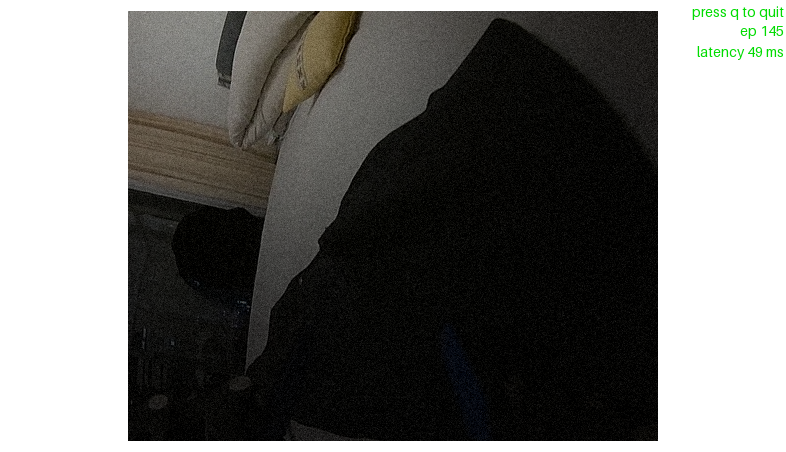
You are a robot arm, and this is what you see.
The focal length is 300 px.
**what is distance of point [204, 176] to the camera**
204.0 centimetres from the camera.

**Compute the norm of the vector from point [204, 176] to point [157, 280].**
approx 107.3 centimetres

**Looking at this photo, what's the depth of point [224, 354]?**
Its depth is about 214.1 centimetres.

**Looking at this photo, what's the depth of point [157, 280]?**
204.3 centimetres.

